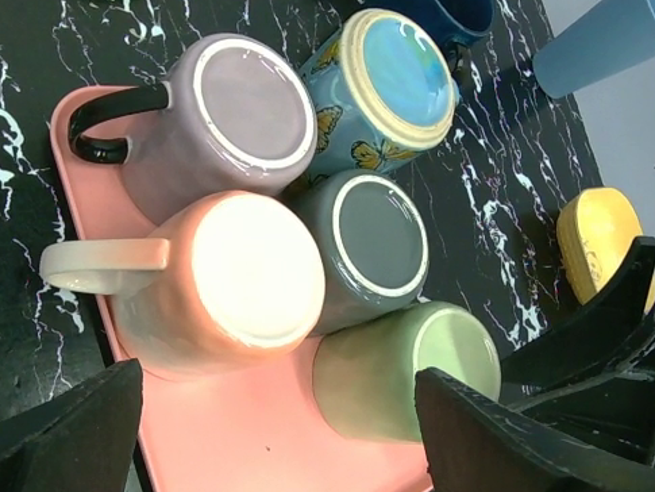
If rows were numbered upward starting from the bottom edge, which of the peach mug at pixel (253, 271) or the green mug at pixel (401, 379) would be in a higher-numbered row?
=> the peach mug
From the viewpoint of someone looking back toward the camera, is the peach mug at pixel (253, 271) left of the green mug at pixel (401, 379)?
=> no
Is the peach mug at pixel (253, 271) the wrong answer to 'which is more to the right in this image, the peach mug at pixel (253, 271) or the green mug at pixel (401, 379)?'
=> yes
